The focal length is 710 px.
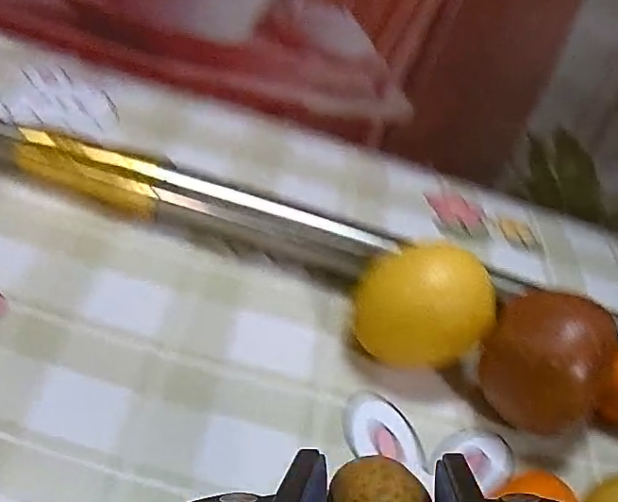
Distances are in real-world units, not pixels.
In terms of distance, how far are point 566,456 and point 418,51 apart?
0.425 m

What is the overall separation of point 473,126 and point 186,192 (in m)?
0.401

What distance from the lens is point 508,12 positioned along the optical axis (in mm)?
583

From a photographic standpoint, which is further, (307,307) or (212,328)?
(307,307)

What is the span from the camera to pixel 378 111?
651mm

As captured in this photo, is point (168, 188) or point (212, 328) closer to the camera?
point (212, 328)

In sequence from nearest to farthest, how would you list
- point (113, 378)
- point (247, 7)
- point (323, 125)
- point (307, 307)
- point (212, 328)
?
point (113, 378), point (212, 328), point (307, 307), point (247, 7), point (323, 125)

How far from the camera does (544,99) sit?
63.2 centimetres

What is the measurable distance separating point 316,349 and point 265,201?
0.078 meters

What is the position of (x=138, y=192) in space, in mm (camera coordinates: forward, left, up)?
(328, 82, 28)

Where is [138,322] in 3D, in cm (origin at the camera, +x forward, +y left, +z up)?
(28.5, 7.1, -2.9)

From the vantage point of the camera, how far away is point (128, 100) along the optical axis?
43.4 centimetres

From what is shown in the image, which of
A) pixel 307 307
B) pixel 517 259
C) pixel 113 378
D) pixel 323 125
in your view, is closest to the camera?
pixel 113 378

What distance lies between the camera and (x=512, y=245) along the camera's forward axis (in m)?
0.425

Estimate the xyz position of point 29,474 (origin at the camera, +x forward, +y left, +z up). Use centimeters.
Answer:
(21.5, 9.6, -7.3)

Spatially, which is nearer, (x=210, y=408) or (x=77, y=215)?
(x=210, y=408)

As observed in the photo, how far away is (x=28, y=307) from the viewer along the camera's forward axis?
0.896 ft

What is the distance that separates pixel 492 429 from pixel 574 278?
0.530 ft

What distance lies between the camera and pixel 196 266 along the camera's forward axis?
32.2cm

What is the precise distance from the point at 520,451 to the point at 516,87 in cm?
43.2

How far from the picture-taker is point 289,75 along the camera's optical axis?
0.627 metres

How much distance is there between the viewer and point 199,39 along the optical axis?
0.608 metres

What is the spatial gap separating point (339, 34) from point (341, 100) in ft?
0.214
